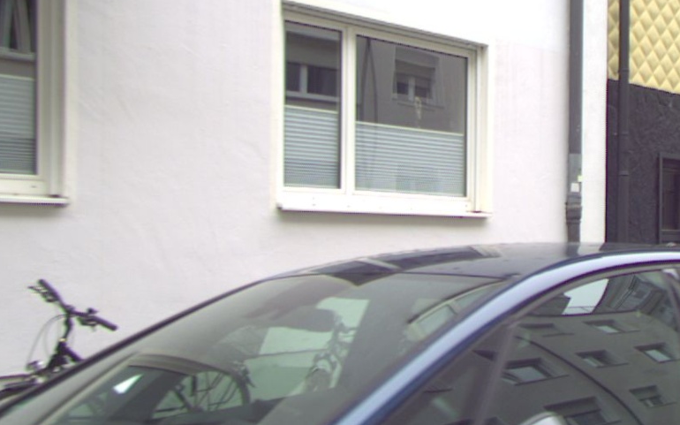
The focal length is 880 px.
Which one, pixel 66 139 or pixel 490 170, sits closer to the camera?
pixel 66 139

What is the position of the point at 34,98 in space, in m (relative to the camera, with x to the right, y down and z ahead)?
(-1.72, -0.62, 5.18)

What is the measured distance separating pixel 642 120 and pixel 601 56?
0.82m

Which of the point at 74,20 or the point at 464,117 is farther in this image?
the point at 464,117

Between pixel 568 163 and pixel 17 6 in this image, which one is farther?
pixel 568 163

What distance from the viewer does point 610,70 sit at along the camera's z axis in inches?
315

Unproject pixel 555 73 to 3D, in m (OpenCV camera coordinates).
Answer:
(1.89, -1.15, 7.51)

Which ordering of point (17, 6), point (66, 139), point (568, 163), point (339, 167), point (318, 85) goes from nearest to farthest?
point (66, 139), point (17, 6), point (339, 167), point (568, 163), point (318, 85)

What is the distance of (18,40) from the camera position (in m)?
5.59

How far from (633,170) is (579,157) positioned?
2.95 feet

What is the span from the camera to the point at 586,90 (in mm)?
7805

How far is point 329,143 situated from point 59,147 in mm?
1918

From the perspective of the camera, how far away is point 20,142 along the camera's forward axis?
513 cm

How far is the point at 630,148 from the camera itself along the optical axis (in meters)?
7.91

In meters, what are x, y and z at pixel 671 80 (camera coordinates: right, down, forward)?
(3.32, -1.27, 8.54)

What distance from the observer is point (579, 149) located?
7514 millimetres

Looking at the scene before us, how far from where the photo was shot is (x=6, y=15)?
18.9 feet

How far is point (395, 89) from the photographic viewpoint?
9996mm

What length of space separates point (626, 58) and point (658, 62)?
2.19 feet

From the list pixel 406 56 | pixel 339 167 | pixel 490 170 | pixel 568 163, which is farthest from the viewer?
pixel 406 56

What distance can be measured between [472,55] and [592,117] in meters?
1.44

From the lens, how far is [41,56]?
203 inches

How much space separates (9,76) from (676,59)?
637cm
